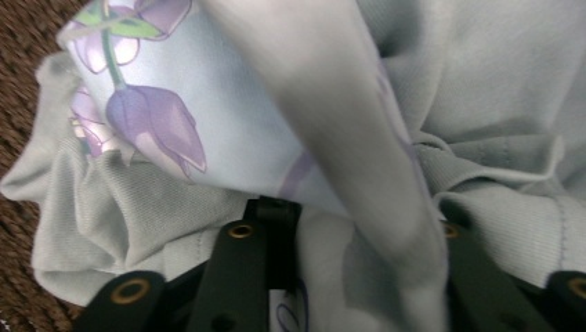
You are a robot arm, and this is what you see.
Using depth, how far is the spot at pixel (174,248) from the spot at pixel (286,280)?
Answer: Around 4.1 cm, point to point.
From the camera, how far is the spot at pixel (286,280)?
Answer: Roughly 8.2 cm from the viewpoint.
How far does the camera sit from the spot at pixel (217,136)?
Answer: 8.2 cm, roughly.
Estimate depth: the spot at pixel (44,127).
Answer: 10.8 cm or so.
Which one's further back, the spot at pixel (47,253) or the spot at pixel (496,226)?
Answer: It would be the spot at pixel (47,253).
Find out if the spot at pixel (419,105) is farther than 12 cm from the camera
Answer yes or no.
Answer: No
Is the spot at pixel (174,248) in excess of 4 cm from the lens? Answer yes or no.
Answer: Yes
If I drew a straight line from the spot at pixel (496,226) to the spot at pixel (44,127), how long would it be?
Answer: Straight line: 15.1 cm.
